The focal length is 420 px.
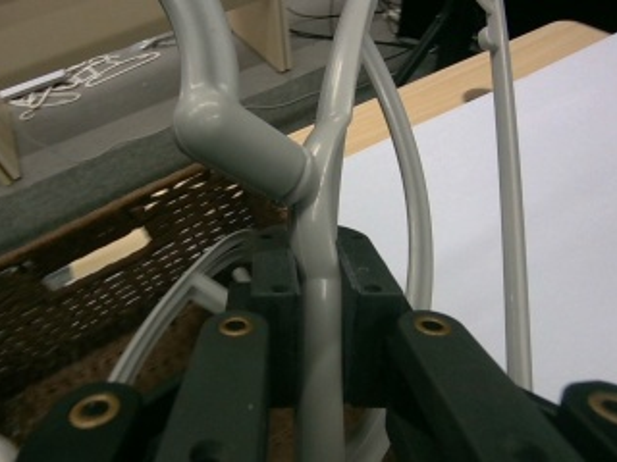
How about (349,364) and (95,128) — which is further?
(95,128)

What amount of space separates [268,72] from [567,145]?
5.157ft

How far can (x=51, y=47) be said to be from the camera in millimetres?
1300

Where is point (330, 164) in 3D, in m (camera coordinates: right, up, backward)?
(0.005, 0.015, -0.095)

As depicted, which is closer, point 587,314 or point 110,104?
point 587,314

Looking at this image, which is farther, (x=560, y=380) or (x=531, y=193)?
(x=531, y=193)

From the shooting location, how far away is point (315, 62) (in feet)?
6.12

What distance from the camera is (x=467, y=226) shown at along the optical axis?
0.41 metres

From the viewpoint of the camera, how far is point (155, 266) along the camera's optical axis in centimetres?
33.2

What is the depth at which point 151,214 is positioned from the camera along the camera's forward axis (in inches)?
11.74

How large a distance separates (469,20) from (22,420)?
159.3cm

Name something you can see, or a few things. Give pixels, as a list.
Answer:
- grey plastic hanger [319, 289]

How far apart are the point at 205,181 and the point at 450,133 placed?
31.1 cm

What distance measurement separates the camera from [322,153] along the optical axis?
95 millimetres

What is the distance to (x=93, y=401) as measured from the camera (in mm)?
58

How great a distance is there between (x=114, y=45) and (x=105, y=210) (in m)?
1.41

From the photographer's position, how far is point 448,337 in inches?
2.82

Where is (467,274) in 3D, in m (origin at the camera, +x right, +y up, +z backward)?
(0.138, -0.038, -0.376)
